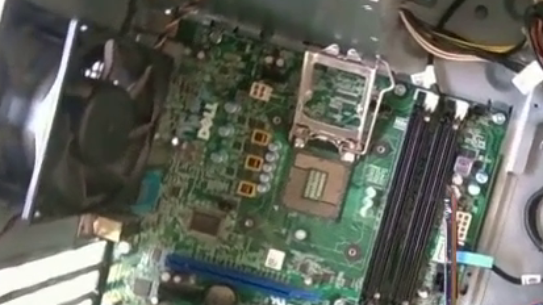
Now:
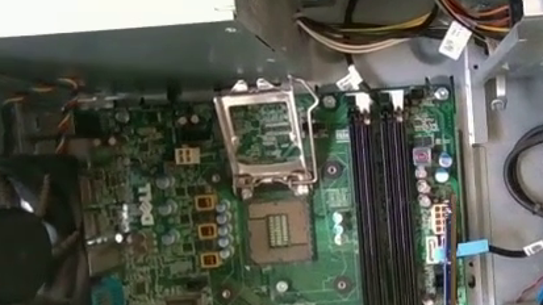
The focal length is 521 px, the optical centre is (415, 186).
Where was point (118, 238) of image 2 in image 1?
[175, 141]
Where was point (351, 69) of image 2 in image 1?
[429, 68]
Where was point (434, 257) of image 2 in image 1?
[442, 256]
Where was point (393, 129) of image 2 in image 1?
[447, 133]
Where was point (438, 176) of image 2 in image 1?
[470, 188]
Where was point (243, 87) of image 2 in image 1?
[335, 51]
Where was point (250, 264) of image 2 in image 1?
[279, 205]
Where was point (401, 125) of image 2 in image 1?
[455, 132]
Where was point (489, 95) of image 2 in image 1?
[540, 134]
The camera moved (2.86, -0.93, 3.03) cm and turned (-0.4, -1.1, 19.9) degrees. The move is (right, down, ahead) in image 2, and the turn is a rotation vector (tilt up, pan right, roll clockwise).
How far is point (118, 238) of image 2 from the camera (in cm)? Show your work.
Match in image 1: (175, 141)
Lens distortion: small
With the camera's turn undone = (175, 141) rotated by (0.4, 1.1, -19.9) degrees = (185, 220)
Disparity in x = 185 - 118 = 67 px
Pixels from centre = 185 - 415 = -230 px
Depth = (focal length * move right - pixels from centre * move ahead) / disparity = (521 * 2.86 - (-230) * 3.03) / 67 = (1490.06 - (-696.9)) / 67 = 2186.96 / 67 = 32.6 cm
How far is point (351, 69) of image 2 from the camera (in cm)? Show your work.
Match in image 1: (429, 68)
Lens distortion: small
With the camera's turn undone = (429, 68) rotated by (0.4, 1.1, -19.9) degrees = (397, 65)
Disparity in x = 397 - 351 = 46 px
Pixels from centre = 397 - 415 = -18 px
Depth = (focal length * move right - pixels from centre * move ahead) / disparity = (521 * 2.86 - (-18) * 3.03) / 46 = (1490.06 - (-54.54)) / 46 = 1544.6 / 46 = 33.6 cm
